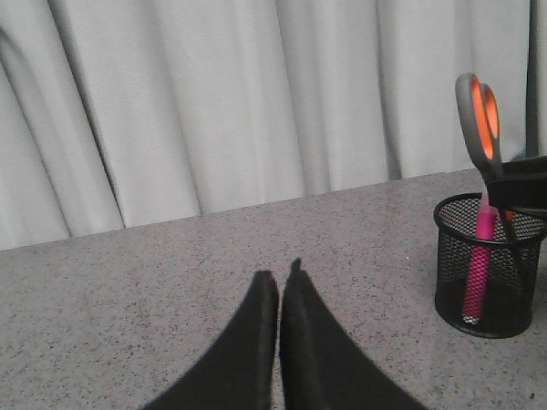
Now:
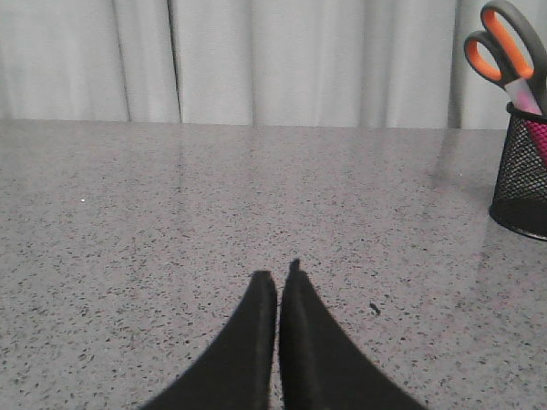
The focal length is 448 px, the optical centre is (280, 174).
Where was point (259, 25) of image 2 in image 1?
[187, 115]
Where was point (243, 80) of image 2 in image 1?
[181, 174]
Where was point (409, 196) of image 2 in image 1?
[361, 305]
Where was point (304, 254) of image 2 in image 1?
out of view
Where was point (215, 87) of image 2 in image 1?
[153, 187]
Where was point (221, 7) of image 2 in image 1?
[144, 112]
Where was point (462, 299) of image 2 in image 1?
out of view
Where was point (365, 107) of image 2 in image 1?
[307, 174]
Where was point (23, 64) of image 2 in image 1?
out of view
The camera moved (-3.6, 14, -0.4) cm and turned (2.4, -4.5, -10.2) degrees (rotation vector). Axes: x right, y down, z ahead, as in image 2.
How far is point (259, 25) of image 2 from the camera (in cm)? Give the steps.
Same point in image 1: (187, 115)
Lens distortion: small
With the camera's turn undone = (187, 115) rotated by (-2.4, 4.5, 10.2) degrees = (233, 122)
Parallax in y = 122 - 25 = 97 px
Pixels from centre = 122 - 174 = -52 px
Depth = (focal length * move down - pixels from centre * move ahead) / parallax = (448 * 14 - (-52) * (-0.4)) / 97 = (6272 - 20.8) / 97 = 6251.2 / 97 = 64.4 cm
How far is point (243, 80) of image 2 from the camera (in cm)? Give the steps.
Same point in image 1: (181, 174)
Lens distortion: small
With the camera's turn undone = (181, 174) rotated by (-2.4, 4.5, 10.2) degrees = (217, 178)
Parallax in y = 178 - 80 = 98 px
Pixels from centre = 178 - 174 = 4 px
Depth = (focal length * move down - pixels from centre * move ahead) / parallax = (448 * 14 - 4 * (-0.4)) / 98 = (6272 - (-1.6)) / 98 = 6273.6 / 98 = 64.0 cm
